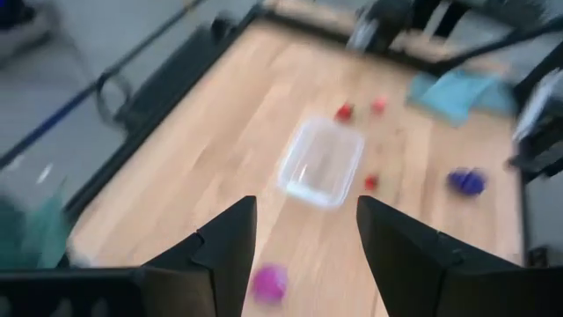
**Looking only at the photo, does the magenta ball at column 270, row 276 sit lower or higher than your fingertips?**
lower

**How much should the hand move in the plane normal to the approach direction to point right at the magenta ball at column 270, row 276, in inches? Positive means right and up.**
[-1.2, -9.3]

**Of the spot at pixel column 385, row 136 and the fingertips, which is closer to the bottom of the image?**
the fingertips

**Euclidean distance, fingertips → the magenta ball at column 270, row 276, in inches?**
12.9

